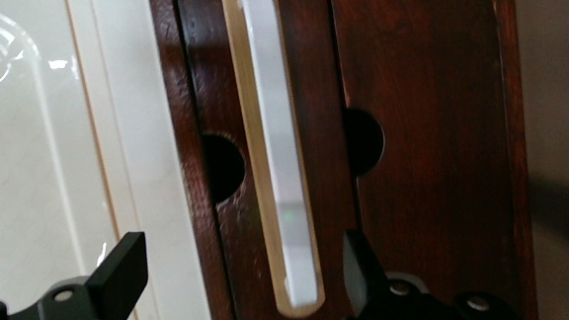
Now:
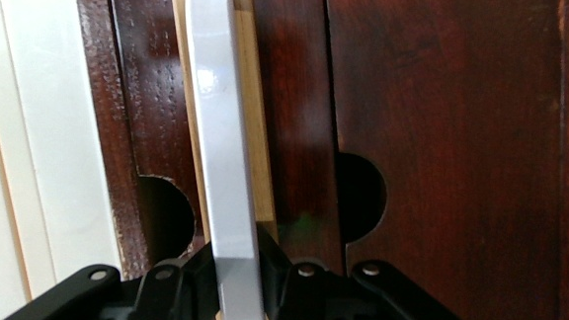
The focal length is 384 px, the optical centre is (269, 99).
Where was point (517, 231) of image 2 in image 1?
[479, 159]
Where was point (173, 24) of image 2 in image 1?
[224, 22]
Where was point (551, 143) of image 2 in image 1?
[497, 92]
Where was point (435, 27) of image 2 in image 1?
[408, 12]
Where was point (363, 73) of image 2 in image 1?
[360, 49]
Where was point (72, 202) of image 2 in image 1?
[150, 160]
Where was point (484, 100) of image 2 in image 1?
[447, 63]
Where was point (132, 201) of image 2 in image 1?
[196, 156]
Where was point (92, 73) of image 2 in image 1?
[163, 60]
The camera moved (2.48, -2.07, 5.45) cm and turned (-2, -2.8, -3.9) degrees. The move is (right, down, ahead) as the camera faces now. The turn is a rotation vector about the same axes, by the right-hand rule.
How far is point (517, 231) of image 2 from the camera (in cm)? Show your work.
In image 1: (479, 159)
Lens distortion: small
With the camera's turn undone = (479, 159) rotated by (2, 2.8, 3.9) degrees = (499, 162)
Shift in y = 162 - 231 = -69 px
Pixels from centre = 162 - 99 = 63 px
Depth = (focal length × move down - pixels from centre × move ahead) / shift = (384 × (-2.07) - 63 × 5.45) / (-69) = (-794.88 - 343.35) / (-69) = -1138.23 / (-69) = 16.5 cm
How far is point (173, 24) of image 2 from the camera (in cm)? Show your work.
In image 1: (224, 22)
Lens distortion: small
With the camera's turn undone = (224, 22) rotated by (2, 2.8, 3.9) degrees = (248, 6)
Shift in x = 248 - 173 = 75 px
Pixels from centre = 248 - 269 = -21 px
Depth = (focal length × move right - pixels from centre × move ahead) / shift = (384 × 2.48 - (-21) × 5.45) / 75 = (952.32 - (-114.45)) / 75 = 1066.77 / 75 = 14.2 cm
